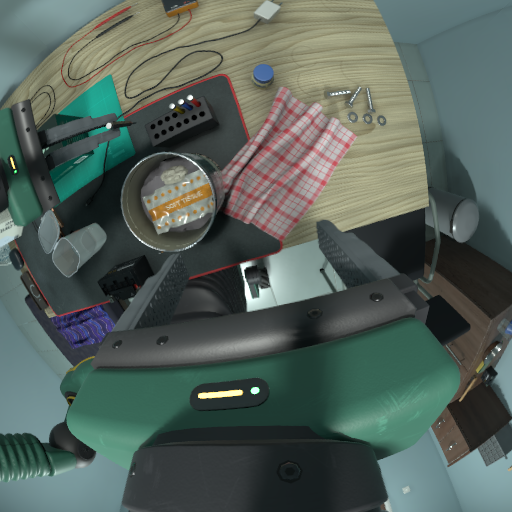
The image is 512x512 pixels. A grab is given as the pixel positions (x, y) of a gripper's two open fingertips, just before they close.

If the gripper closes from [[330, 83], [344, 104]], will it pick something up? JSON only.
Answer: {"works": false, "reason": "blocked"}

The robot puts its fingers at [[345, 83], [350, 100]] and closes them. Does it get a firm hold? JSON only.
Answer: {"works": false, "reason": "blocked"}

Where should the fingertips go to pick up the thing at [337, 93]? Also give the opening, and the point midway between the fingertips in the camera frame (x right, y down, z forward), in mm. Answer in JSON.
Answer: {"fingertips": [[335, 85], [339, 101]], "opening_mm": 35, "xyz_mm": [164, -328, 372]}

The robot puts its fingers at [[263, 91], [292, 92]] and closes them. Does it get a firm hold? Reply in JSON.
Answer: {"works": false, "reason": "slips"}

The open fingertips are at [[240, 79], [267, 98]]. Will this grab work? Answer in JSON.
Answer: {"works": false, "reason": "slips"}

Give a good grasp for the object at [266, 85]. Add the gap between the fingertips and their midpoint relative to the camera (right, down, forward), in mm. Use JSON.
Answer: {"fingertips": [[245, 76], [278, 81]], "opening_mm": 62, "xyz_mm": [12, -329, 348]}

